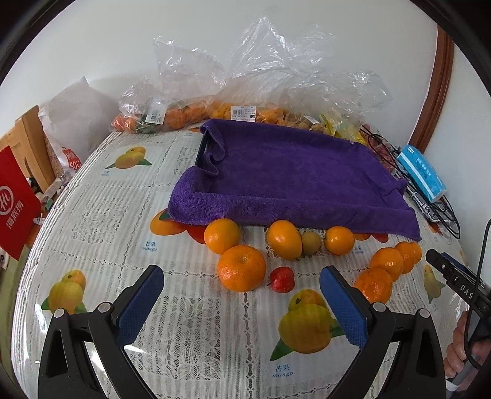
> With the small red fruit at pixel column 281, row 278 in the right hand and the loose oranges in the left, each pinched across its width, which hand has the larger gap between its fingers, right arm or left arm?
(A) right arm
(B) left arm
B
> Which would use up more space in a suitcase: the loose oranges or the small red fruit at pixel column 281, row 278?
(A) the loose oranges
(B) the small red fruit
A
